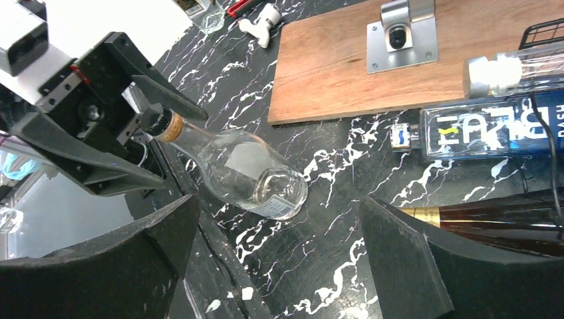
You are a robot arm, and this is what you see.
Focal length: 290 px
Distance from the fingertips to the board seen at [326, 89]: 36.0 cm.
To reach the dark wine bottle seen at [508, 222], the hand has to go right.
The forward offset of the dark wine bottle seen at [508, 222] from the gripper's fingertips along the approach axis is 4.5 cm.
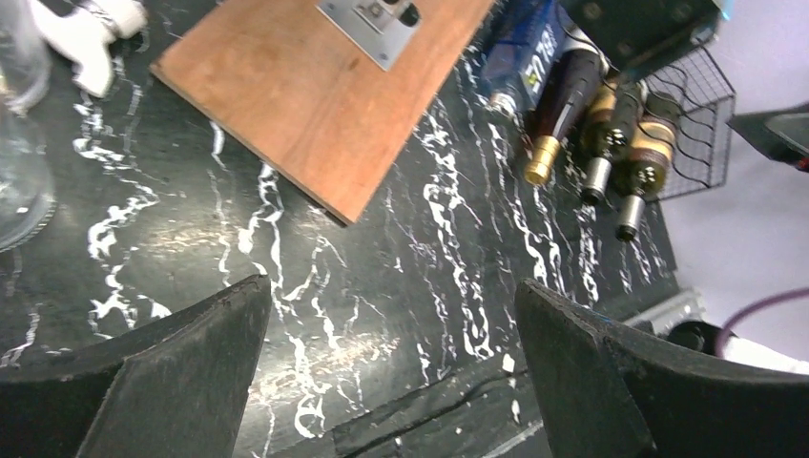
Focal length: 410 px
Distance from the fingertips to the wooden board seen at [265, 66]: 32.4 cm.
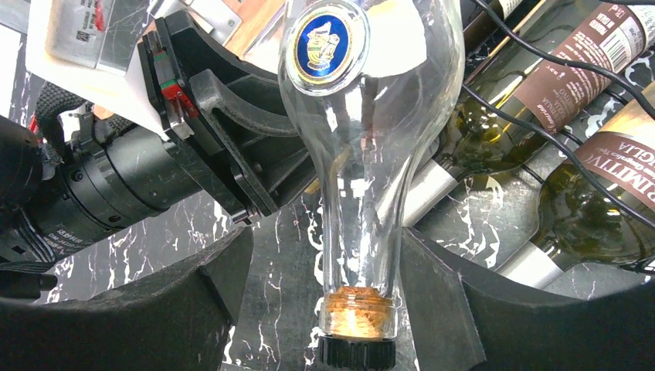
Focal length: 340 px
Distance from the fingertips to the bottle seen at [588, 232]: 17.3 cm.
